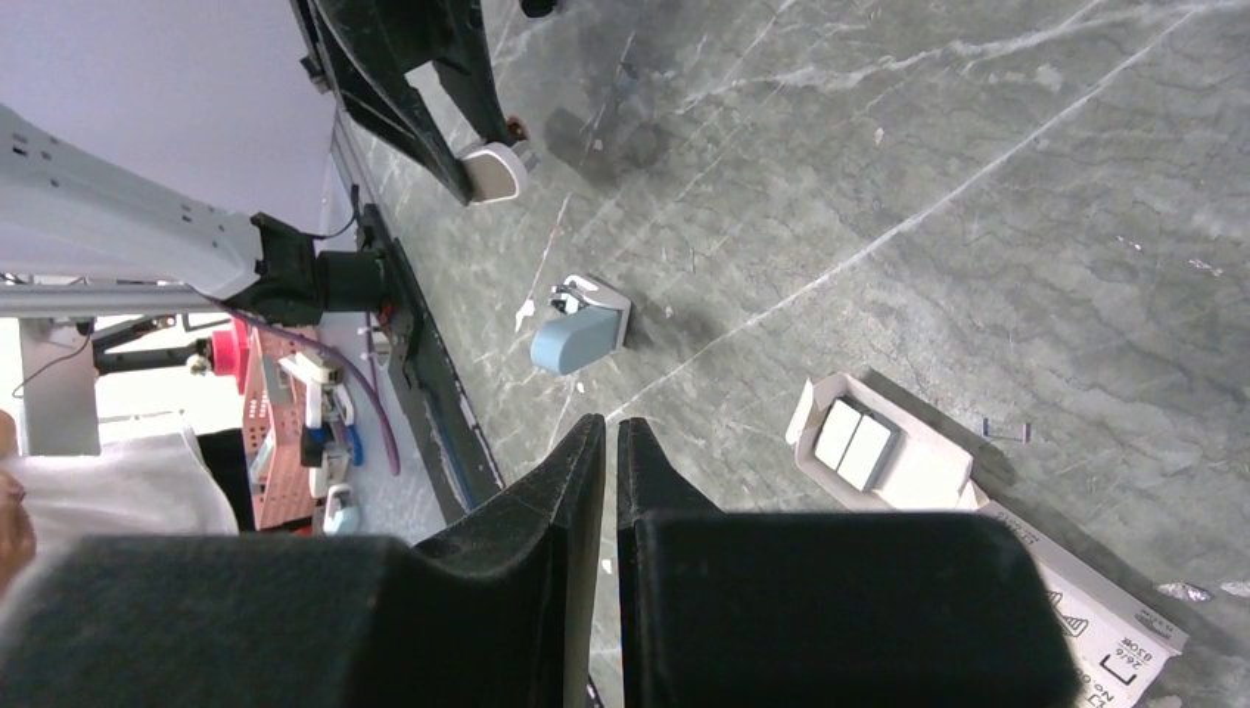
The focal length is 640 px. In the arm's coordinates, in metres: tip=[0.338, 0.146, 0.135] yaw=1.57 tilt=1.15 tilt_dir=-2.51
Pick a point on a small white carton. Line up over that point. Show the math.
Small white carton: at (1122, 640)
Spot straight below the gripper: (905, 394)
Offset right in the image ≈ 0.070 m
Offset up in the image ≈ -0.055 m
Image right, in the arm's axes = (cos(yaw), sin(yaw)) = (cos(1.57), sin(1.57)) = (0.001, 1.000)
Image up, in the arm's axes = (-sin(yaw), cos(yaw)) = (-1.000, 0.001)
Move = offset right * image right + offset up * image up = 0.070 * (0.001, 1.000) + (-0.055) * (-1.000, 0.001) = (0.055, 0.070) m
Goal = tip + move = (0.338, 0.146) + (0.055, 0.070) = (0.393, 0.216) m
Length of the move = sqrt(0.055^2 + 0.070^2) = 0.089 m
Lined up before the move (within 0.02 m)? 0.089 >= 0.02, so no
